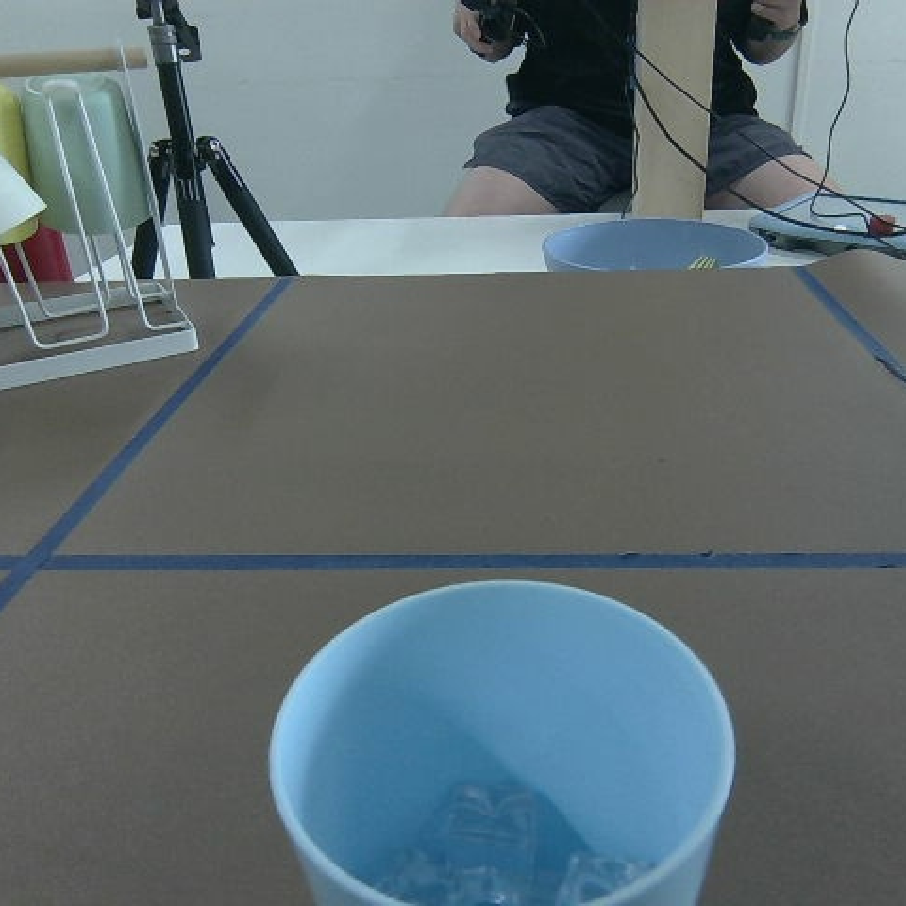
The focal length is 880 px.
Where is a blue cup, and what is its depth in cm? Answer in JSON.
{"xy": [538, 684], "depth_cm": 18.8}
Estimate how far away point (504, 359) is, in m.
0.528
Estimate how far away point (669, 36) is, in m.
1.147
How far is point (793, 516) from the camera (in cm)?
36.2
